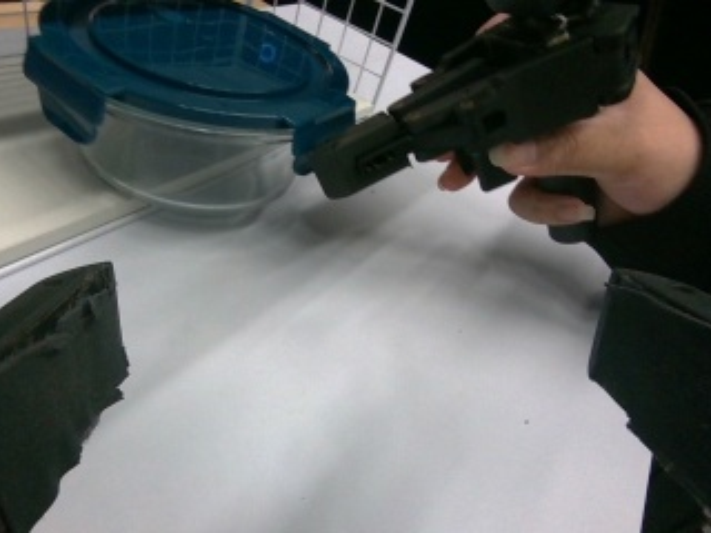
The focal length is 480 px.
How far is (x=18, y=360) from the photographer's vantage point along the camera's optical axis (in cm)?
5.7

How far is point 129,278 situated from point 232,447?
0.313 ft

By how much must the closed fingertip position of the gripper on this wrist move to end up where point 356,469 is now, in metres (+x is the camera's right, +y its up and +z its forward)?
(0.001, -0.072, 0.075)

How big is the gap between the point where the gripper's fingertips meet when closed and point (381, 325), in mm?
139

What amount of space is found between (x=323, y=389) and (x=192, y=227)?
116 mm

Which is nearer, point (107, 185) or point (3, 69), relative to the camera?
point (107, 185)

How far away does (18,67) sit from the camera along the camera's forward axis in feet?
0.935

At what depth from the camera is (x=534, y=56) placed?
0.192 metres

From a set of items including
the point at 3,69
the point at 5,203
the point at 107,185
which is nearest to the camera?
the point at 5,203

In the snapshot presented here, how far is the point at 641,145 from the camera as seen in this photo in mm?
214

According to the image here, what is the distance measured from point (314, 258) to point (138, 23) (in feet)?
0.503

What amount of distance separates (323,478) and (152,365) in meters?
0.082

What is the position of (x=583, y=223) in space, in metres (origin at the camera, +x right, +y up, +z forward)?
(0.113, 0.022, 0.251)

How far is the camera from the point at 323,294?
0.828ft

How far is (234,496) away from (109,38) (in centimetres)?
21.3

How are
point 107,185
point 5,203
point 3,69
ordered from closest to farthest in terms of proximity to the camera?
point 5,203 < point 107,185 < point 3,69

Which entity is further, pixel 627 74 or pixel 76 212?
pixel 76 212

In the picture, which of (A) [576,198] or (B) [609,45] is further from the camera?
(A) [576,198]

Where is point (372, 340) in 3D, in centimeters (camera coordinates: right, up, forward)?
(0.8, -3.7, 24.1)

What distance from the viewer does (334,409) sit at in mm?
205

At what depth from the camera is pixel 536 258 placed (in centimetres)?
34.5

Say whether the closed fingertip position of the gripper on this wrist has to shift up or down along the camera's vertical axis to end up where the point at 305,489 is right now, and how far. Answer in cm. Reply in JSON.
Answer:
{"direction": "down", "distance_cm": 7.5}

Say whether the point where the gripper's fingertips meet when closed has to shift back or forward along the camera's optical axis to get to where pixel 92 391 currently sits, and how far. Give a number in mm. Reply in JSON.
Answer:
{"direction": "back", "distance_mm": 41}

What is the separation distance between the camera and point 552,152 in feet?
0.689

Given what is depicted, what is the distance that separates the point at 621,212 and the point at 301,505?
198 mm

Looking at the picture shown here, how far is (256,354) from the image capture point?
212 mm

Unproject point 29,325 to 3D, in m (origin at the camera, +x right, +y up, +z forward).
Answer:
(-0.045, -0.008, 0.063)
